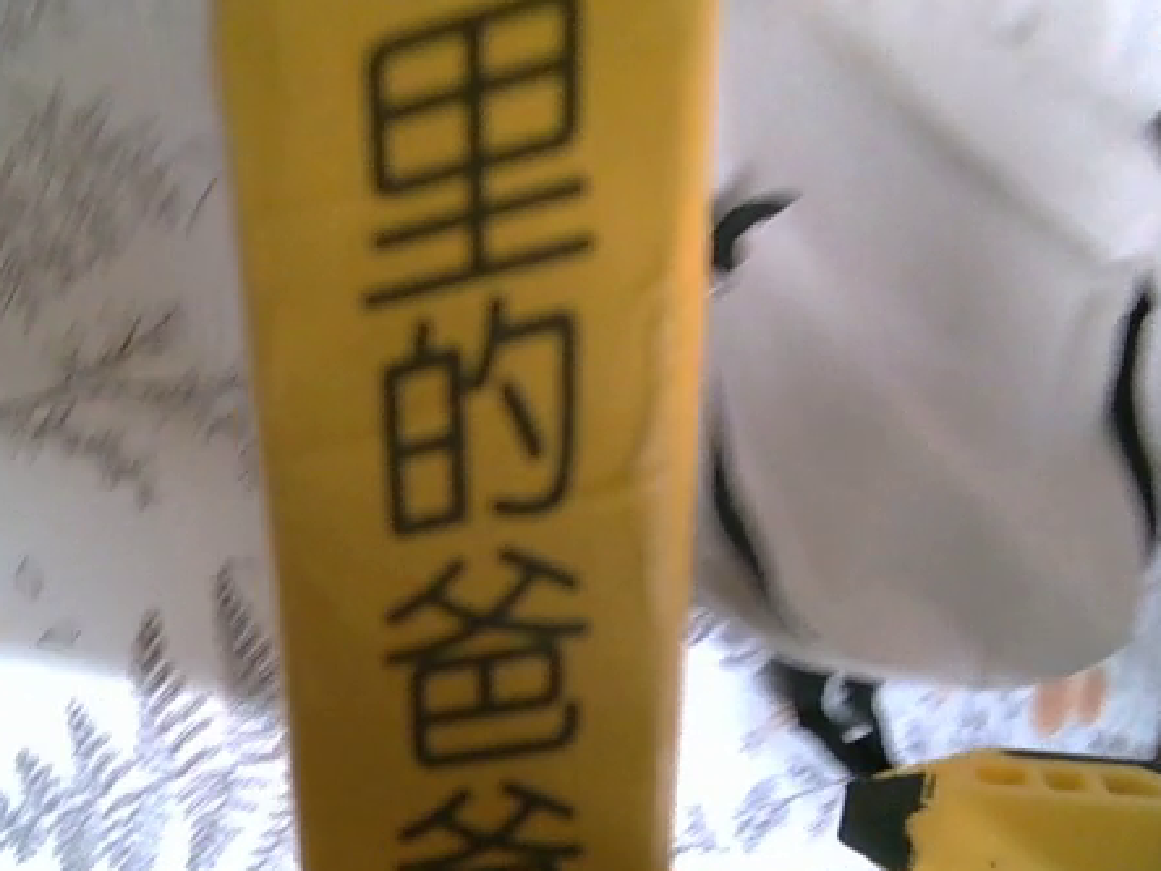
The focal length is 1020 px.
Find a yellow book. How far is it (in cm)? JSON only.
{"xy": [469, 427], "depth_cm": 4.4}
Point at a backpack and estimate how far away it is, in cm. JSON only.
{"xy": [940, 351], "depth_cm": 31.5}
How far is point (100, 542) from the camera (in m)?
0.189
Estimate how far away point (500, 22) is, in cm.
4.0
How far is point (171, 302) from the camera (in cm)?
19.1
